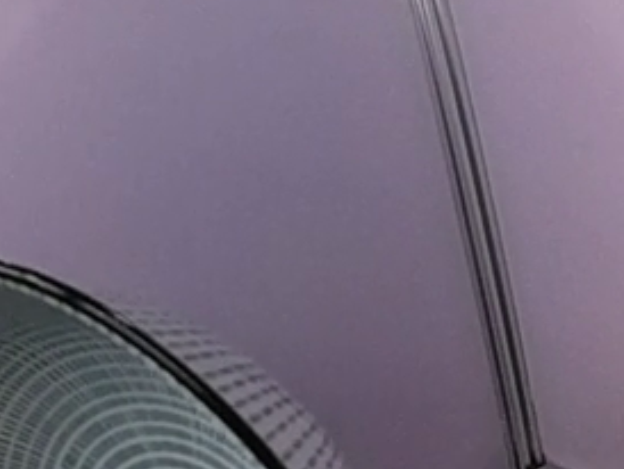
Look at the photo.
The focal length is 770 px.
Which one's further back, the spot at pixel (124, 331) or the spot at pixel (360, 415)? Answer in a sentence.
=> Of the spot at pixel (124, 331) and the spot at pixel (360, 415), the camera is farther from the spot at pixel (360, 415).
Work out how far the spot at pixel (386, 78) is from the camera's viewpoint. Answer in a sentence.
=> Looking through the camera, the spot at pixel (386, 78) is about 80.2 centimeters away.
Distance of the spot at pixel (376, 183) from the lens? Answer in a sentence.
=> In camera coordinates, the spot at pixel (376, 183) has a depth of 80.5 centimeters.
Quick one: the spot at pixel (595, 35) or the spot at pixel (306, 365), which is farther out from the camera? Answer in a sentence.
=> Checking the spot at pixel (306, 365) against the spot at pixel (595, 35), the farther from the camera turns out to be the spot at pixel (306, 365).
Kindly provide the distance between the spot at pixel (386, 78) and the spot at pixel (595, 35). Answer in a sentence.
=> The segment joining the spot at pixel (386, 78) and the spot at pixel (595, 35) has a length of 24.0 centimeters.
How far into the scene is the spot at pixel (575, 142), counting from the camera? Answer in a sentence.
=> From the lens, the spot at pixel (575, 142) is about 69.9 centimeters away.
Quick check: how far is the spot at pixel (360, 415) from the spot at pixel (124, 331)? Answer in a sentence.
=> A straight line from the spot at pixel (360, 415) to the spot at pixel (124, 331) would be 76.3 centimeters long.
How far off is the spot at pixel (575, 142) from the spot at pixel (306, 365)? Answer in a sentence.
=> In the real scene, the spot at pixel (306, 365) and the spot at pixel (575, 142) are separated by 34.7 centimeters, point to point.
